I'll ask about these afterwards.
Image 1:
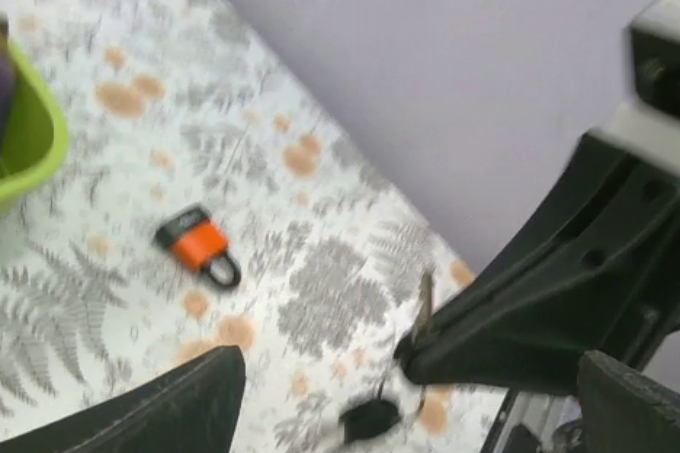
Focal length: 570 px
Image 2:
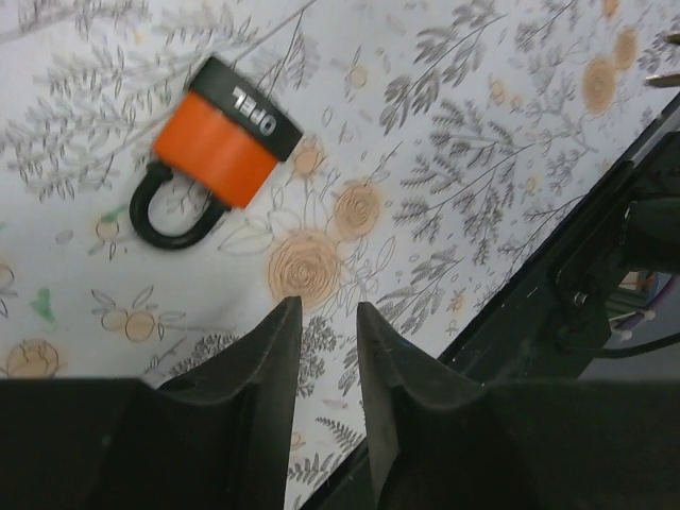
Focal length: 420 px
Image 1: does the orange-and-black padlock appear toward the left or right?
left
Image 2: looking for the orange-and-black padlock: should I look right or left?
left
